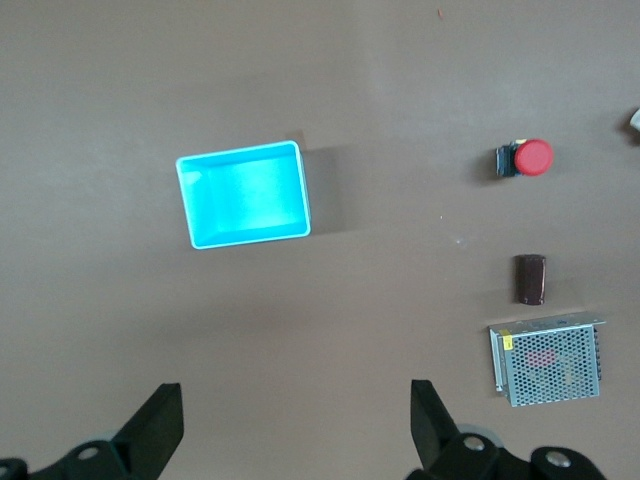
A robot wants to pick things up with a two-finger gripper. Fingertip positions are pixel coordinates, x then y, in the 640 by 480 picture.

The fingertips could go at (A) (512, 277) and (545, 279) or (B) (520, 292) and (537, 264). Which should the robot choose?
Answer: A

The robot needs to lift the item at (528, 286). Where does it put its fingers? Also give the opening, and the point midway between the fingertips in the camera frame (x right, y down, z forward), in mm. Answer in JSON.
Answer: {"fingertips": [[511, 278], [546, 278]], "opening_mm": 45, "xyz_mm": [270, 45, 505]}

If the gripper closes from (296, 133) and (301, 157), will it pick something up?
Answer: No

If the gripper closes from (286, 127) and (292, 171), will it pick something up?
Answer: No

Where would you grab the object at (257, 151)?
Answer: [[241, 142], [245, 166]]

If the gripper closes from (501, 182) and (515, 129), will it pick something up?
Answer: Yes

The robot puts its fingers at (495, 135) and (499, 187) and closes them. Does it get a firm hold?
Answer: No

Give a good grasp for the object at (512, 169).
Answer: [[522, 132], [523, 185]]

